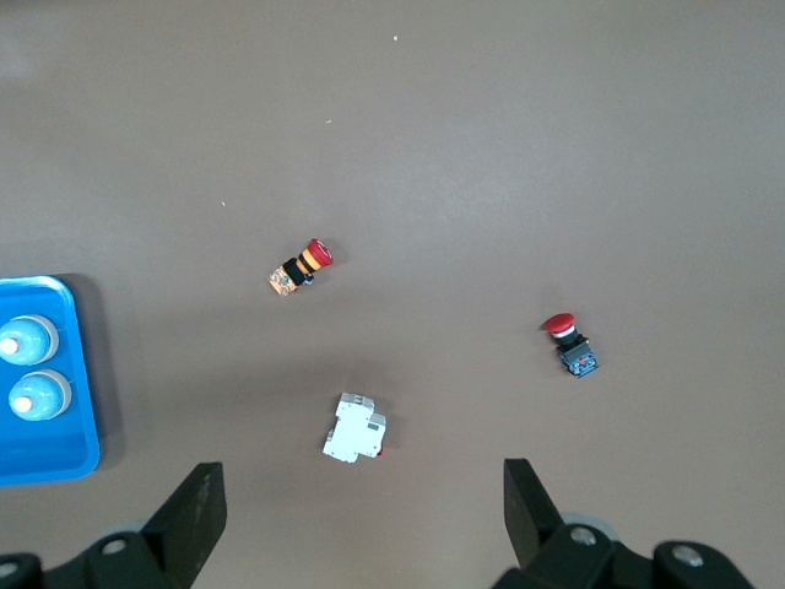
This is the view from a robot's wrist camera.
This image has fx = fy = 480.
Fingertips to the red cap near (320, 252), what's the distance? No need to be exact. ~43 centimeters
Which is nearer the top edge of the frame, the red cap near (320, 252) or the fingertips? the red cap near (320, 252)
